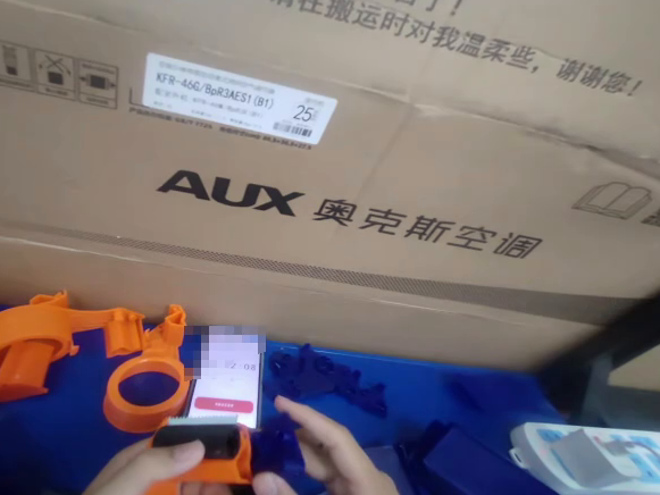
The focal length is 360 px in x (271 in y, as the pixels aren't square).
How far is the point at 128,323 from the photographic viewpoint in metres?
0.424

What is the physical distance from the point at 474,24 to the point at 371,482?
40.5 centimetres

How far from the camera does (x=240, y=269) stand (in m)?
0.393

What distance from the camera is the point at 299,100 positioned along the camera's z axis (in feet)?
0.879

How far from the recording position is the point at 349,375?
47.1 cm

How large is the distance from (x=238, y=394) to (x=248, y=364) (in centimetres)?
4.4

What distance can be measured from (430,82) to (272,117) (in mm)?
124

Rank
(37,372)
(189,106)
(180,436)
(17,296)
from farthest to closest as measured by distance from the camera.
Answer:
(17,296) > (37,372) > (189,106) > (180,436)

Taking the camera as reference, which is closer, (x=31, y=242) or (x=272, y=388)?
(x=31, y=242)

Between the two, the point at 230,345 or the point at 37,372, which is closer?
the point at 37,372

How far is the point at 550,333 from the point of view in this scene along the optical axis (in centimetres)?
53.1

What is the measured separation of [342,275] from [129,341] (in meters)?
0.269

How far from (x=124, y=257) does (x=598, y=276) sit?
521 mm

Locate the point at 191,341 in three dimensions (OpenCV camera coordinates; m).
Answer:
(-0.168, 0.149, 0.427)

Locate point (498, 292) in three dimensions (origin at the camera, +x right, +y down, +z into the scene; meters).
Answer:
(0.188, 0.065, 0.466)

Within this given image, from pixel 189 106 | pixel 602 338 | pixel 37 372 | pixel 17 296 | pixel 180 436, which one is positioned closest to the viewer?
pixel 180 436

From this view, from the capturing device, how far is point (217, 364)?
42.5cm

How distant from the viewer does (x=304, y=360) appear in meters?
0.473

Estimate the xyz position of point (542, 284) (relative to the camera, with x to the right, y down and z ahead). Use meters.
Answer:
(0.233, 0.053, 0.464)

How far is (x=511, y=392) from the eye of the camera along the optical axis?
0.562 metres

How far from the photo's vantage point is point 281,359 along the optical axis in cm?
46.4

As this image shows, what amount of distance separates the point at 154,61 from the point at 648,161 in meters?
0.420
